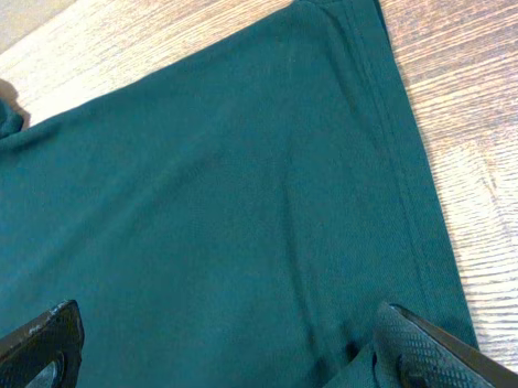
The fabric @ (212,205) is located 16.9 cm from the end effector's fingertips.
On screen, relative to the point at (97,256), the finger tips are lower.
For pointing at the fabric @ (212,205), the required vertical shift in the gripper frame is down.
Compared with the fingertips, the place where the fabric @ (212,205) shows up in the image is higher.
